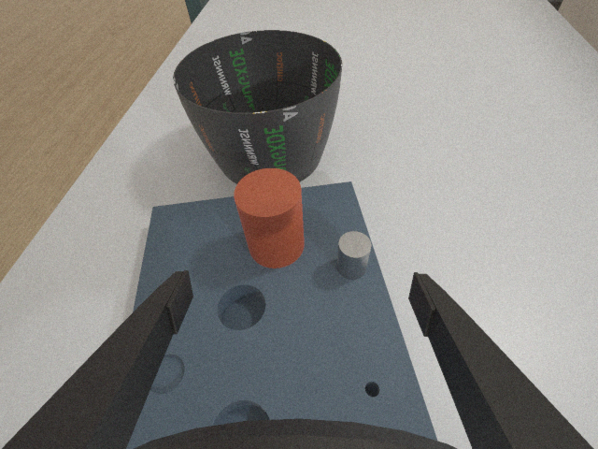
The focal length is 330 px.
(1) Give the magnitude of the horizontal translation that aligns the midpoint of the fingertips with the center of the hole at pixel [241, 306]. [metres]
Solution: 0.054
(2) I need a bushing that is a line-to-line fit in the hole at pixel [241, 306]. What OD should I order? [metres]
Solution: 0.031
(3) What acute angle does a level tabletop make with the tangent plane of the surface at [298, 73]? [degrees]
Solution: 81
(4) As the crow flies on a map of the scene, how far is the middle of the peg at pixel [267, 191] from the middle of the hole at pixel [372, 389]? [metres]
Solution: 0.113
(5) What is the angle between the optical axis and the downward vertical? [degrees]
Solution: 38
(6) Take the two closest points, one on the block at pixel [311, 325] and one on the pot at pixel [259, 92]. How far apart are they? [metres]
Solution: 0.017
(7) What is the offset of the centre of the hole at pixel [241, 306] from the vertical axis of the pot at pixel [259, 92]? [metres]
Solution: 0.178
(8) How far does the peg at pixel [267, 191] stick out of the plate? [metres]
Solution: 0.056
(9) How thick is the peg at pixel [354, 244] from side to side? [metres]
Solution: 0.020
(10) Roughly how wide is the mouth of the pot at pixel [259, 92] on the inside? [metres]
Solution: 0.135
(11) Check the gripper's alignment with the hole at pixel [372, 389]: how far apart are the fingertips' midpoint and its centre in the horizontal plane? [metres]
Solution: 0.038
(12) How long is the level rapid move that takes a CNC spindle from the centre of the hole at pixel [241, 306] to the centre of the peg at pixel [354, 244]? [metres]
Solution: 0.078
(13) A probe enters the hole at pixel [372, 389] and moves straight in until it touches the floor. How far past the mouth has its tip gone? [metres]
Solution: 0.011
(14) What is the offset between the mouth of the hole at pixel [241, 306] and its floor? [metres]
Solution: 0.017
